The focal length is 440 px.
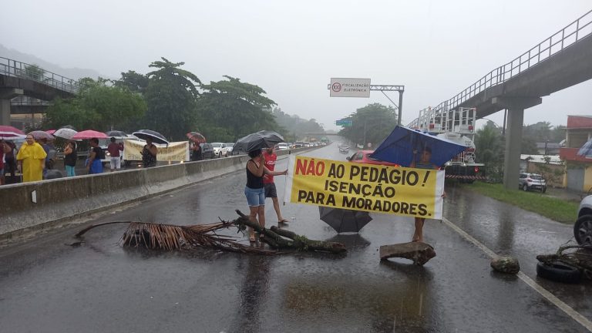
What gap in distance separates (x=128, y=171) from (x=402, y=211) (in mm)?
7800

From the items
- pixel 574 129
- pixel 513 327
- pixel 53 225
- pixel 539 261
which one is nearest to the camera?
pixel 513 327

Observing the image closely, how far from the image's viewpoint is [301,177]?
809 cm

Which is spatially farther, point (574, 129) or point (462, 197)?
point (574, 129)

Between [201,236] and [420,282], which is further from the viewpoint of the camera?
[201,236]

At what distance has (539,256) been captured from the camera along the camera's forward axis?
247 inches

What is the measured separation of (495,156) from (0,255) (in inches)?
1000

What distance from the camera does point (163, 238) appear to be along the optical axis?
707cm

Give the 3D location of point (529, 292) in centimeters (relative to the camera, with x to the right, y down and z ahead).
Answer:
(288, 156, 546)

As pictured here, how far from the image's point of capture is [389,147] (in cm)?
845

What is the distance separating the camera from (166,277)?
18.6 feet

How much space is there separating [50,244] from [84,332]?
3743mm

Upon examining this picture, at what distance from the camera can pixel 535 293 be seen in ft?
17.8

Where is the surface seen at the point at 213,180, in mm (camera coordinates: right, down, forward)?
(-3613, 622, 19266)

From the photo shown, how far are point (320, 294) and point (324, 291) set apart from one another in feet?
0.30

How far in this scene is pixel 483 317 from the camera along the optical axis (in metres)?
4.64

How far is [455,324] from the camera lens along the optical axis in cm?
447

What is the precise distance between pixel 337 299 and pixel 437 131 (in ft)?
62.5

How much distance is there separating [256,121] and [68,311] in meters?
63.4

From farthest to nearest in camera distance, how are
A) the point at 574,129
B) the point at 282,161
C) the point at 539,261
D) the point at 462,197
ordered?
1. the point at 574,129
2. the point at 282,161
3. the point at 462,197
4. the point at 539,261

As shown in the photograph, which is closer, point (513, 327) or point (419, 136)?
point (513, 327)

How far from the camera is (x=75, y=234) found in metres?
7.84

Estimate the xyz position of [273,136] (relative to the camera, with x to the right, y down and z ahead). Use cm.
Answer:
(-42, -55, 817)
